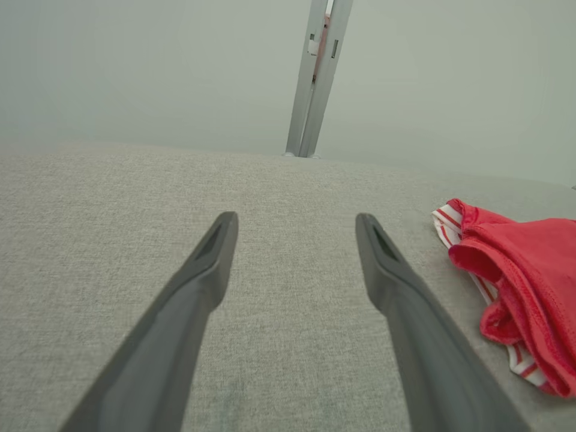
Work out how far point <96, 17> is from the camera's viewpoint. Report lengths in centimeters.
49.6
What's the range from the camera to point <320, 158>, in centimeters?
74.0
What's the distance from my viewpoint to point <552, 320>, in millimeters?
188
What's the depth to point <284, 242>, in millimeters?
244
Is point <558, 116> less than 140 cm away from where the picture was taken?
yes
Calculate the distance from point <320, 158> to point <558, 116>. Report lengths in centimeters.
67.6
